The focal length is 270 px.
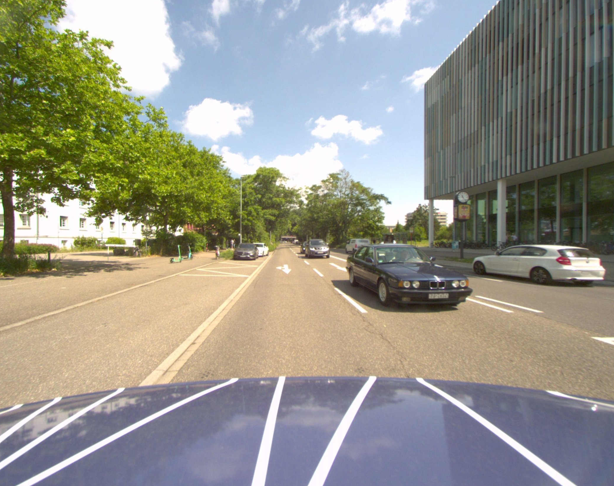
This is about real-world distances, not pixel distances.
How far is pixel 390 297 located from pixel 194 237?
2729 centimetres

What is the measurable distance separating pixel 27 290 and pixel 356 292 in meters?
10.2

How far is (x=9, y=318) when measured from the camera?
490 cm

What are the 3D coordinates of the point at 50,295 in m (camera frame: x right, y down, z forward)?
(-7.33, 1.49, 6.99)

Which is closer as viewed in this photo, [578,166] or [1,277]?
[1,277]

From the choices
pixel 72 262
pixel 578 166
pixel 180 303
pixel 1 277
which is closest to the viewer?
pixel 180 303

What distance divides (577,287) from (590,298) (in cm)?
78

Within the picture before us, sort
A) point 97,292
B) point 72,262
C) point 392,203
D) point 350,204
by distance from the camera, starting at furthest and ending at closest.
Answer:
point 350,204
point 392,203
point 72,262
point 97,292

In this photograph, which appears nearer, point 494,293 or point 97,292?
point 97,292

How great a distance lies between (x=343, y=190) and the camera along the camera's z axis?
5849 cm

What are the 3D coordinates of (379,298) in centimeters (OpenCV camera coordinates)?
(167, 132, 653)

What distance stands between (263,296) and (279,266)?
965cm

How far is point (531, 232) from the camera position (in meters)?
33.5

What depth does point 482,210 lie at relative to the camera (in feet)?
156

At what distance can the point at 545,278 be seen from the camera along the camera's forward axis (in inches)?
397

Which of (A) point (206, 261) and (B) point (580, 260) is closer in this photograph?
(B) point (580, 260)

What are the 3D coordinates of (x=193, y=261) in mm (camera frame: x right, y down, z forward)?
(-8435, 1373, 19061)

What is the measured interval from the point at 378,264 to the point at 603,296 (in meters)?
6.76

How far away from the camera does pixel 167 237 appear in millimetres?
22097

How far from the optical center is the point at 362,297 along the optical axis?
318 inches

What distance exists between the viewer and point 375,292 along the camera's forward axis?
6825mm

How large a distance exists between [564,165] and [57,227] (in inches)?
2022

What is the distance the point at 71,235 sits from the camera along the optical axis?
2944cm
